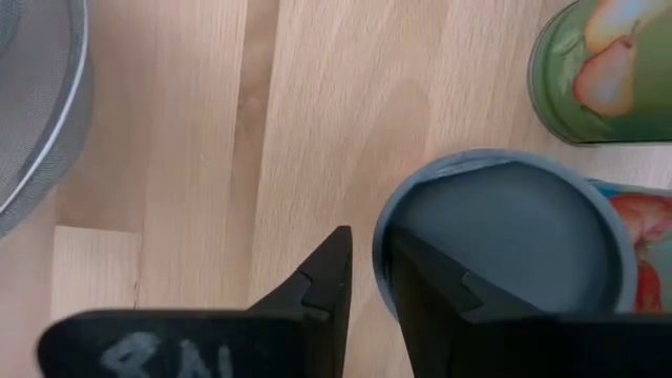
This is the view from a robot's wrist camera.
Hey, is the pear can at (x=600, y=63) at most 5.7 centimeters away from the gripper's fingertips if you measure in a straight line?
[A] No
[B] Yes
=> [A] No
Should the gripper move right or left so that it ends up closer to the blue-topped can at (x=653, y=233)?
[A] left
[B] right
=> [B] right
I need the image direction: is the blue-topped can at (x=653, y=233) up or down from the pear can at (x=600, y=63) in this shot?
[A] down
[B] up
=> [A] down
